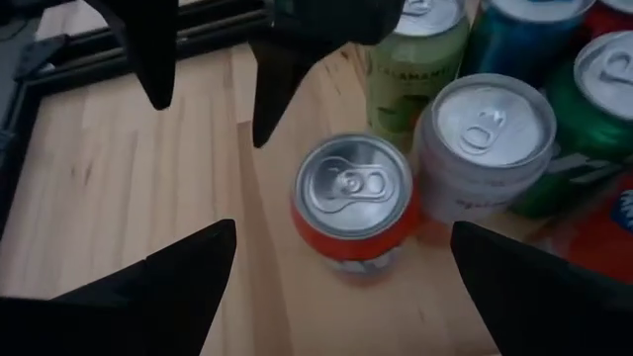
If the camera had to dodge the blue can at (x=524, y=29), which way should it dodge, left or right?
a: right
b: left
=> b
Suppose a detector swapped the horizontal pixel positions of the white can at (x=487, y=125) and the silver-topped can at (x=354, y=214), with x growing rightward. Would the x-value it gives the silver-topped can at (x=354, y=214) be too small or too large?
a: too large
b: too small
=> a
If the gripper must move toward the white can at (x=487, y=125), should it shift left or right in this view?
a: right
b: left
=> a
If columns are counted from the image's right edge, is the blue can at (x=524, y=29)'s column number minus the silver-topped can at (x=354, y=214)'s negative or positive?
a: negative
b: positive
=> a
